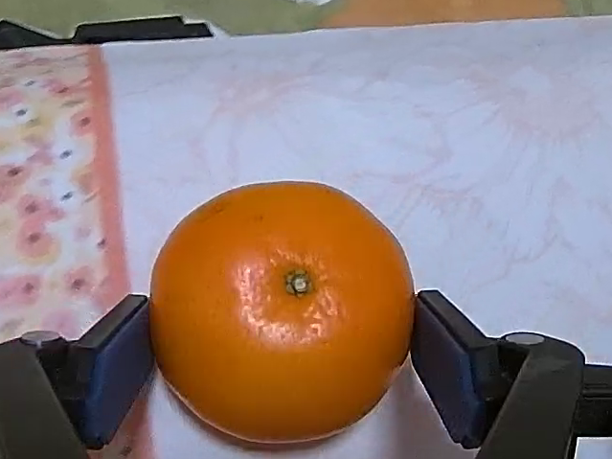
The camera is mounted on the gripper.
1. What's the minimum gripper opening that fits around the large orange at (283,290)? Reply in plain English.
It measures about 5.2 cm.
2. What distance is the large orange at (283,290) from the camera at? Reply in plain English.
13.1 cm.
